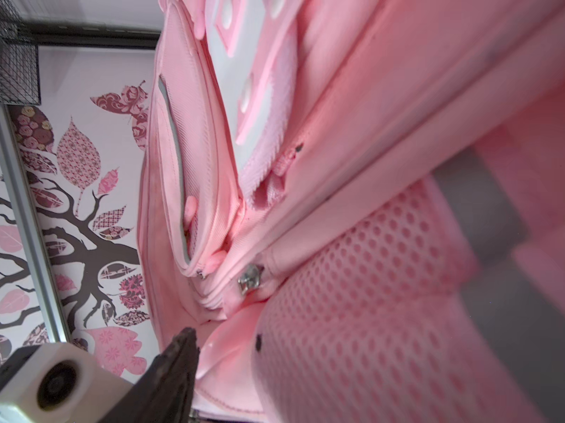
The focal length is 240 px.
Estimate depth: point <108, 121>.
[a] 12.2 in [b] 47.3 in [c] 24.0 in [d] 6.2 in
[c] 24.0 in
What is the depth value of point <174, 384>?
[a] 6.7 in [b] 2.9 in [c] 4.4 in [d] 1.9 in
[b] 2.9 in
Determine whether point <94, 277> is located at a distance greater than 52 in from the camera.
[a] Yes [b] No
[b] No
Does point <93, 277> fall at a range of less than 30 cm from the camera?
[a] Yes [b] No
[b] No
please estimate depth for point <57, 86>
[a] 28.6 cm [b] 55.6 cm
[b] 55.6 cm
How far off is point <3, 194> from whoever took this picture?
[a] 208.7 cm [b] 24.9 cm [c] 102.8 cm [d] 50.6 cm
[d] 50.6 cm
